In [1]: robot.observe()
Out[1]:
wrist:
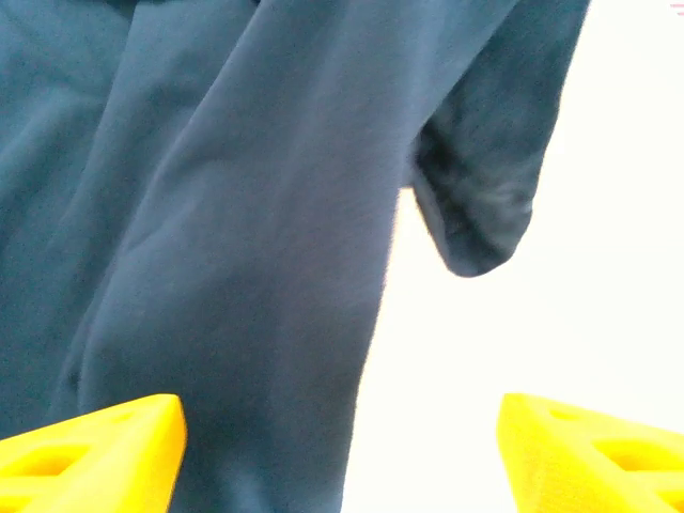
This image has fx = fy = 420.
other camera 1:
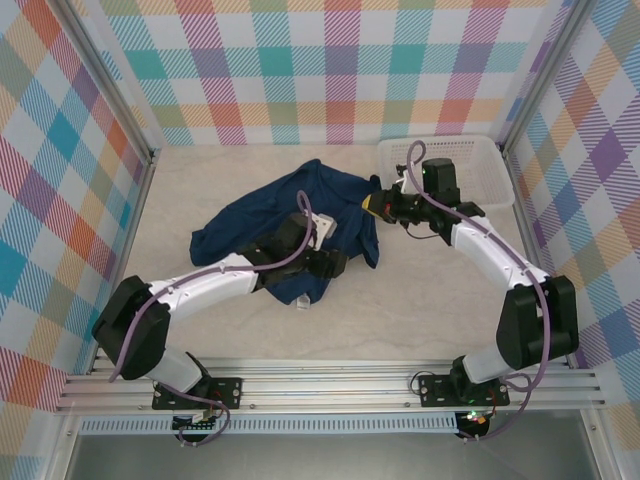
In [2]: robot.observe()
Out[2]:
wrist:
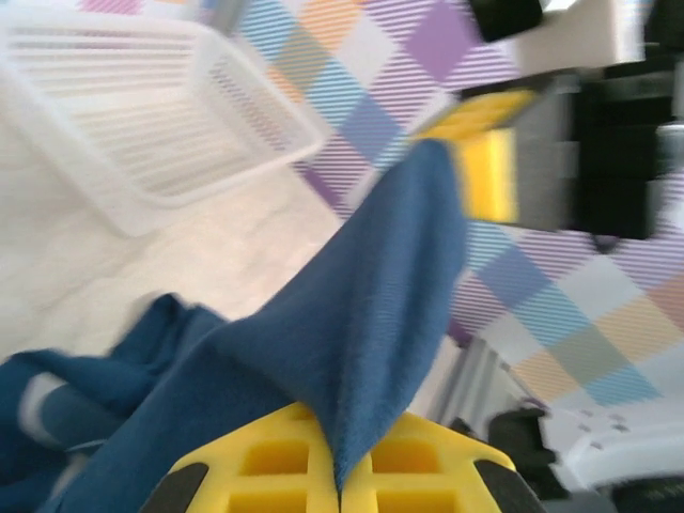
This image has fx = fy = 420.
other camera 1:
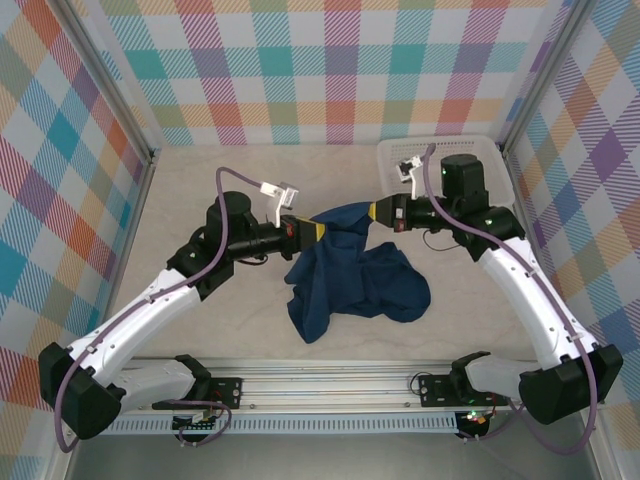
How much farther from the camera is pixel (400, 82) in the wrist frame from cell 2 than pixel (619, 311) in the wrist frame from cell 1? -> 392 mm
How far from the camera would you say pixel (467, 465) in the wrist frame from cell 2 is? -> 62 mm
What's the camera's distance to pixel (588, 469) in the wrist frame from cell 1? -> 62 mm
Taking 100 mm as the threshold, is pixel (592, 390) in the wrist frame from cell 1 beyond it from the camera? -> yes
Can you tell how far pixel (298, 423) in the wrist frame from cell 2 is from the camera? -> 75 mm
